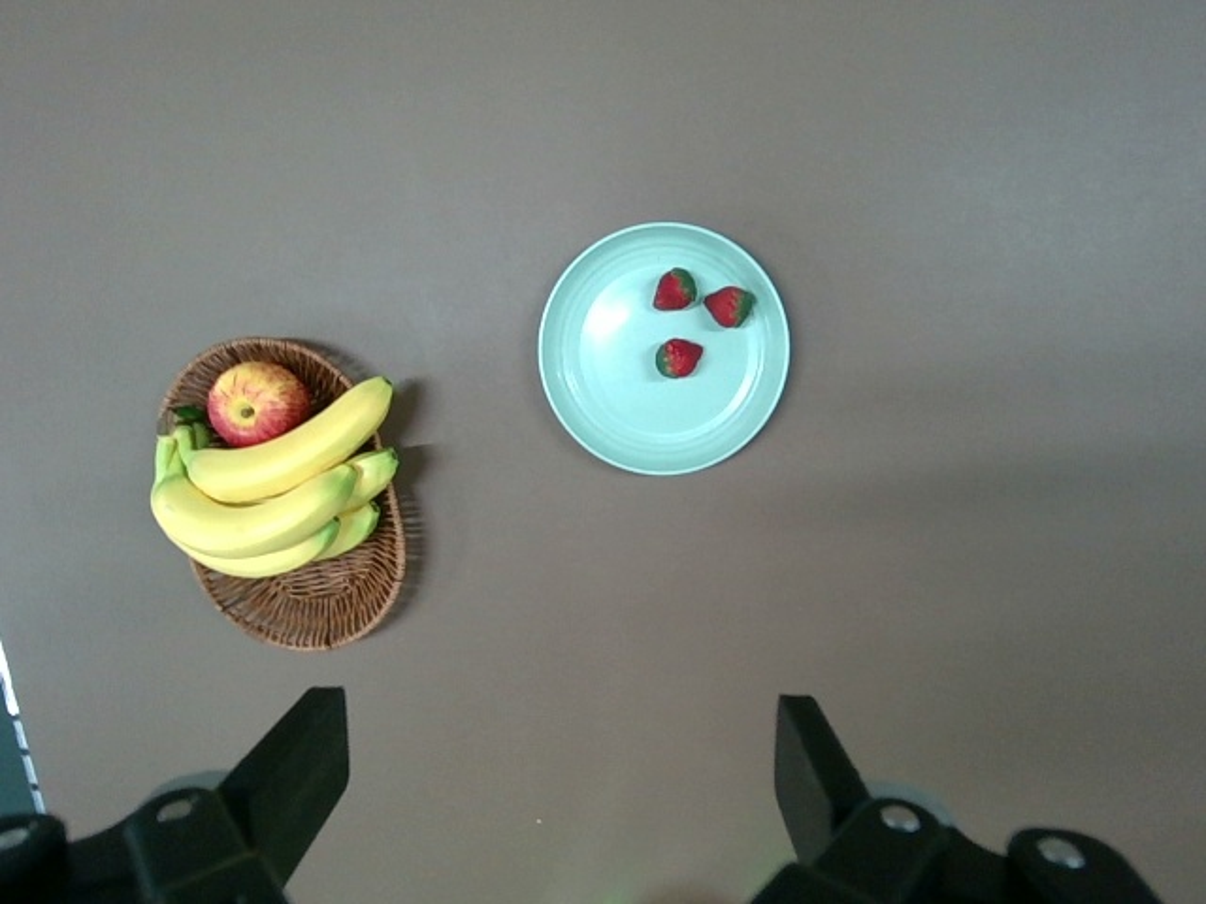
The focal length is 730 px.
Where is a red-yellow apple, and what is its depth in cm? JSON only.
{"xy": [257, 400], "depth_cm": 57.6}
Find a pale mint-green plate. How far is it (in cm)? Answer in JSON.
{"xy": [634, 405], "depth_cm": 61.1}
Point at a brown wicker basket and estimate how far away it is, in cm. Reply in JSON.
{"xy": [309, 594], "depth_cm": 67.0}
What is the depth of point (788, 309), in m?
0.587
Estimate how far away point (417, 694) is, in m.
0.686
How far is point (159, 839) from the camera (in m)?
0.098
